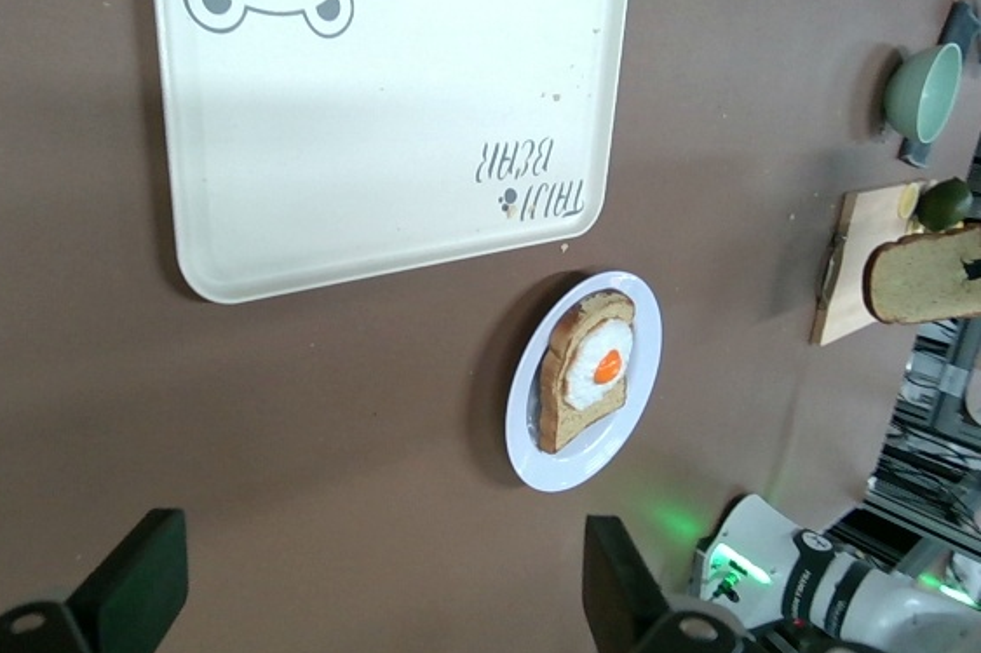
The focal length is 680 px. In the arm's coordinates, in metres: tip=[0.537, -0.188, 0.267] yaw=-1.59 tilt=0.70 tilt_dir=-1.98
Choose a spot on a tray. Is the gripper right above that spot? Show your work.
Tray: pixel (391, 44)
Where the gripper would land: (104, 285)
Error right in the image ~ 0.194 m
Error up in the image ~ 0.124 m
Image right, in the arm's axes = (cos(yaw), sin(yaw)) = (cos(-1.59), sin(-1.59)) = (-0.019, -1.000)
Image up, in the arm's axes = (-sin(yaw), cos(yaw)) = (1.000, -0.019)
Move = error right * image right + error up * image up = 0.194 * (-0.019, -1.000) + 0.124 * (1.000, -0.019) = (0.120, -0.196) m
Target = tip + move = (0.537, -0.188) + (0.120, -0.196) = (0.657, -0.384) m
Length of the move = sqrt(0.120**2 + (-0.196)**2) = 0.230 m
Lined up (within 0.02 m)? 0.230 >= 0.02, so no
